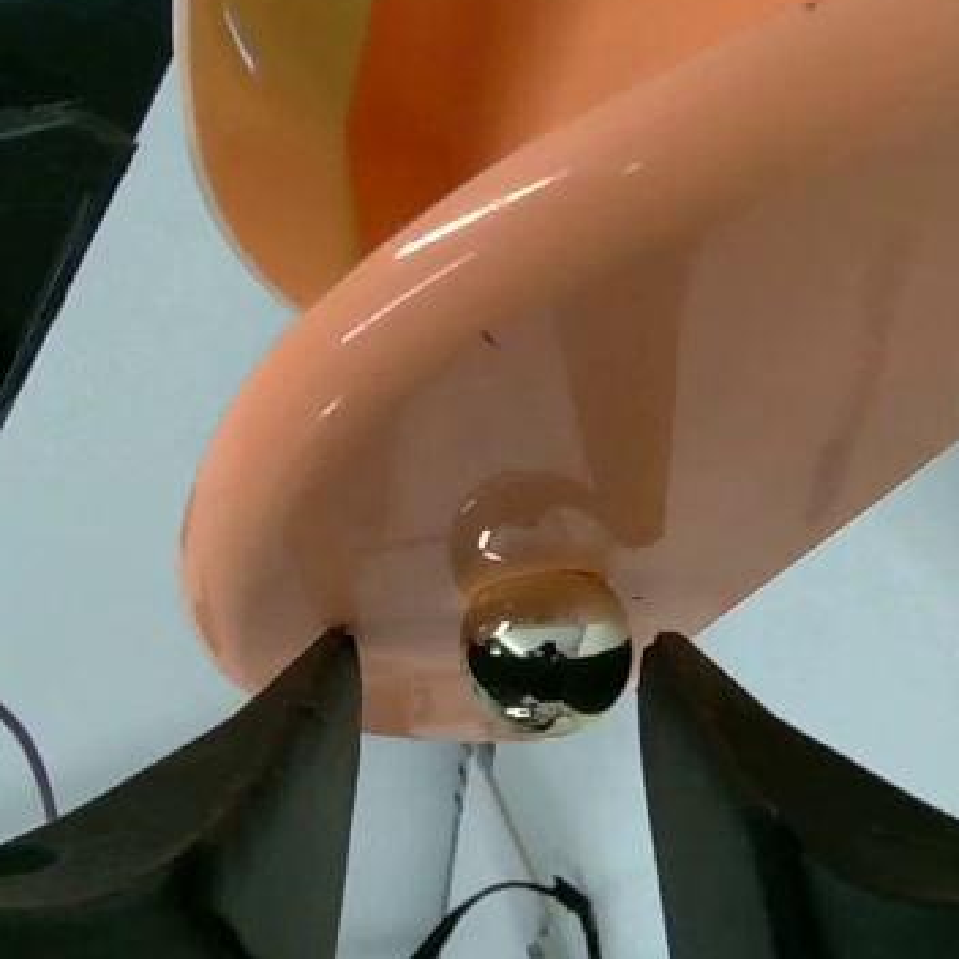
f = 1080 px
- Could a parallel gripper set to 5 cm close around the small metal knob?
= Yes.
